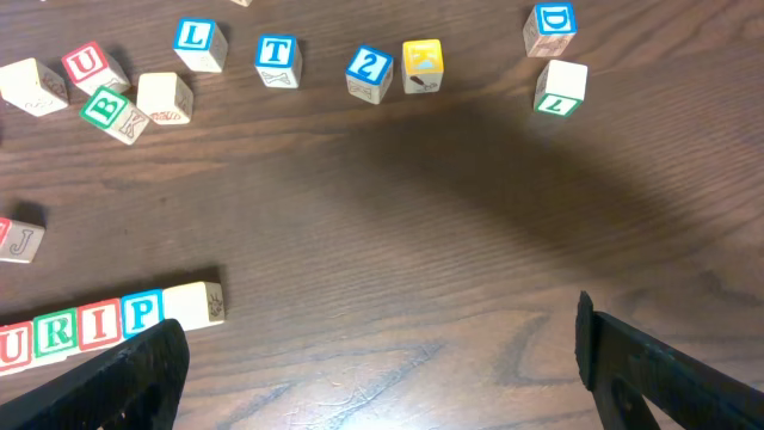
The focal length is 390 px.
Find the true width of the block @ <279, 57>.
36 mm.
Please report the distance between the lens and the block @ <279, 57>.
310 mm.
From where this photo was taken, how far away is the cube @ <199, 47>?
313 mm.
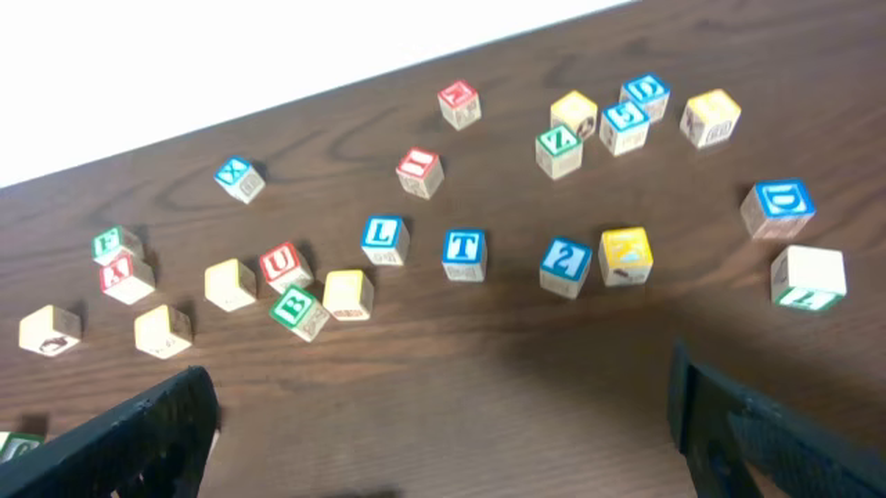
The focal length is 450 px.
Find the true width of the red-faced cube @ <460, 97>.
38 mm.
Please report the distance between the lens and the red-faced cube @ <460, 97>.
437 mm.
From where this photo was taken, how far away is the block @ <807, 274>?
283 mm.
